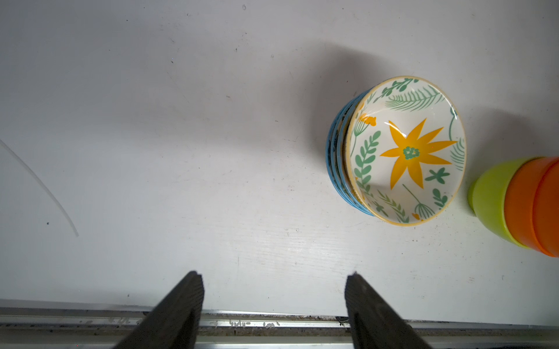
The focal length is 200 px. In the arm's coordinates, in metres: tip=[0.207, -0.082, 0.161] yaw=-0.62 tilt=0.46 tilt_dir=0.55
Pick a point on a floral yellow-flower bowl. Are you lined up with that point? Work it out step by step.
Floral yellow-flower bowl: at (404, 150)
Spot straight below the gripper: (253, 208)
Gap right in the image ≈ 0.163 m
Gap up in the image ≈ 0.065 m
Image right, in the arm's axes = (cos(yaw), sin(yaw)) = (cos(-0.62), sin(-0.62)) = (0.814, -0.581)
Image up, in the arm's axes = (-sin(yaw), cos(yaw)) = (0.581, 0.814)
Move = gap right × image right + gap up × image up = 0.163 × (0.814, -0.581) + 0.065 × (0.581, 0.814) = (0.170, -0.042) m
Goal = tip + move = (0.207, -0.082) + (0.170, -0.042) = (0.377, -0.124) m
Length of the move = √(0.170² + (-0.042)²) = 0.175 m
Lined up (within 0.02 m)? 0.175 ≥ 0.02, so no
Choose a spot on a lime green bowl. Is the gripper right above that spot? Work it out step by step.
Lime green bowl: at (488, 189)
Spot straight below the gripper: (253, 208)
Gap right in the image ≈ 0.307 m
Gap up in the image ≈ 0.018 m
Image right, in the arm's axes = (cos(yaw), sin(yaw)) = (cos(-0.62), sin(-0.62)) = (0.814, -0.581)
Image up, in the arm's axes = (-sin(yaw), cos(yaw)) = (0.581, 0.814)
Move = gap right × image right + gap up × image up = 0.307 × (0.814, -0.581) + 0.018 × (0.581, 0.814) = (0.260, -0.164) m
Goal = tip + move = (0.207, -0.082) + (0.260, -0.164) = (0.467, -0.246) m
Length of the move = √(0.260² + (-0.164)²) = 0.307 m
Lined up (within 0.02 m)? 0.307 ≥ 0.02, so no
